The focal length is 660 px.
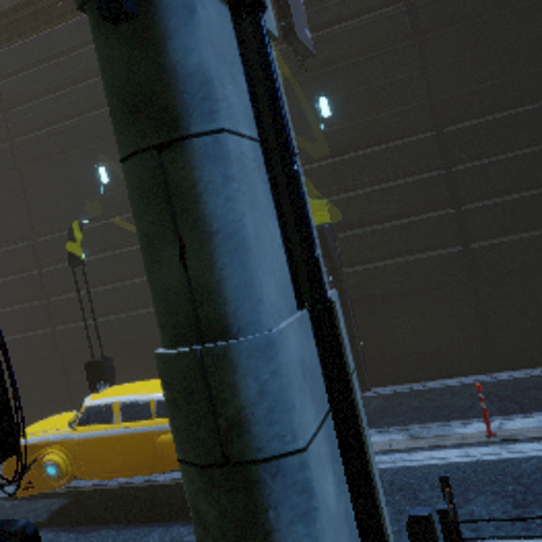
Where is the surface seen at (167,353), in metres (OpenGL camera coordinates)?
(-0.59, -0.46, -3.65)

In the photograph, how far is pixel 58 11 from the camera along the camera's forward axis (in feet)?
63.2

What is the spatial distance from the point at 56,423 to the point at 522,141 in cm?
1199

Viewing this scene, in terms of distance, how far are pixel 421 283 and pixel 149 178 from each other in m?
14.0

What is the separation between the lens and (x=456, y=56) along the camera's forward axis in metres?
16.5

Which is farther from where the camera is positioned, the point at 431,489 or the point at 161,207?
the point at 431,489

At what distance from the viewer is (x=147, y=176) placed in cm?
359

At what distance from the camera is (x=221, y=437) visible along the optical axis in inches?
140

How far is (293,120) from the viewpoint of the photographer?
17.5m

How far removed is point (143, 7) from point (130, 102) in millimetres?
509

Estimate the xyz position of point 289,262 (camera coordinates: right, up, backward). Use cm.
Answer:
(9, 5, -447)

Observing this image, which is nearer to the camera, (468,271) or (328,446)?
(328,446)

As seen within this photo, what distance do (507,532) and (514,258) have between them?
28.8ft

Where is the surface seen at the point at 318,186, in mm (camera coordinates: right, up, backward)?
(1092, 2169, -17324)

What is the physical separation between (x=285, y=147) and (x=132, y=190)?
1.17m

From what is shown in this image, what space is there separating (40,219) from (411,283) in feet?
36.3

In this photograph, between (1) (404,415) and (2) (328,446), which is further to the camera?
(1) (404,415)

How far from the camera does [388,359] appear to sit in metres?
17.5

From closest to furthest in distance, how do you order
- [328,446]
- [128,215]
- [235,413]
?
[235,413] → [328,446] → [128,215]

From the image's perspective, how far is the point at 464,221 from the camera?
16.6 m

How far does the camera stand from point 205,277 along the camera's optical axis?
3.56 metres

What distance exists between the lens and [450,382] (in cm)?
1669

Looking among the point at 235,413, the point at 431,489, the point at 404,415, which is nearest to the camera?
the point at 235,413
